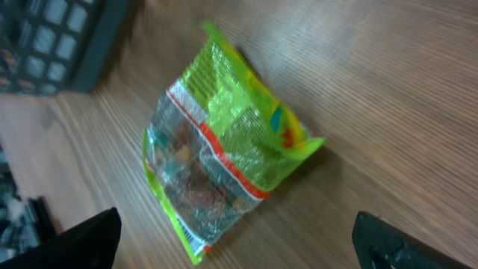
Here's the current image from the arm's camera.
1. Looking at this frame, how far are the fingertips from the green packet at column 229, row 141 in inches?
Approximately 3.9 inches.
